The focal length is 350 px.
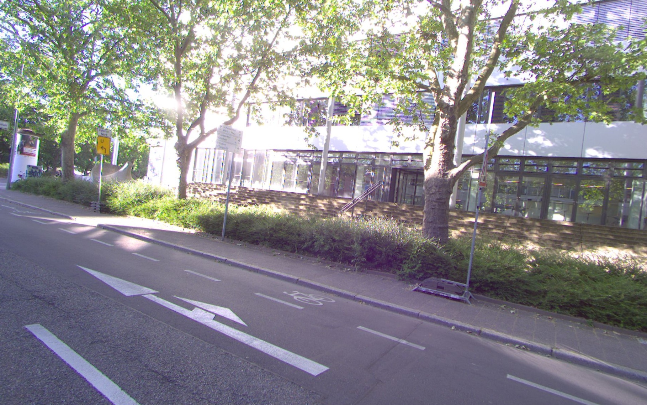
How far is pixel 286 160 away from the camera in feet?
89.1

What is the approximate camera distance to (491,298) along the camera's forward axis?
7.21 meters

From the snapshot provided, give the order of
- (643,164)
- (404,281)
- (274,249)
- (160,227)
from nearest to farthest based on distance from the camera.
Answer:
(404,281) → (274,249) → (160,227) → (643,164)

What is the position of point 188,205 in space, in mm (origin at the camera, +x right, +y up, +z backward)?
(-5248, -125, -13746)

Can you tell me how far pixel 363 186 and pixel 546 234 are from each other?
12.8 m

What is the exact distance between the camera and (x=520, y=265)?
7865 mm

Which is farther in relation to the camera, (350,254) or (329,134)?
(329,134)

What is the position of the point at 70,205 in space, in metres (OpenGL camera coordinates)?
(-12.37, -0.14, -17.31)

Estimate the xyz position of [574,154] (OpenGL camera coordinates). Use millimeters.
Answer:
(12408, 2266, -17223)

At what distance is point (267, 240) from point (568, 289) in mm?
7662

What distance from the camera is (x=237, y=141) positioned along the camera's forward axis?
1138 centimetres

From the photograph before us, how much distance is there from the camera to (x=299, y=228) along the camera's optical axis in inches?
427

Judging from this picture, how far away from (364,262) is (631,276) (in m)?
5.62

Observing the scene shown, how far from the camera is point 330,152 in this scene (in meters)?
25.1

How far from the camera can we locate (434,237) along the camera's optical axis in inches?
336

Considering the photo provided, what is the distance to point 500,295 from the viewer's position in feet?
24.0

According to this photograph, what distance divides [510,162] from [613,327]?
1899 cm

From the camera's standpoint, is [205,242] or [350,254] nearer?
[350,254]

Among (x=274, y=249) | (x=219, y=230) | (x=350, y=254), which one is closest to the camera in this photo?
(x=350, y=254)

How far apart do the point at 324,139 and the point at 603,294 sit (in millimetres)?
15755

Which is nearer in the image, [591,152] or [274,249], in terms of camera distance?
[274,249]

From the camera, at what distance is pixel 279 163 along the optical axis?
28.6 metres

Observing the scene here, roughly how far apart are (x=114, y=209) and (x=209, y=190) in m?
9.57
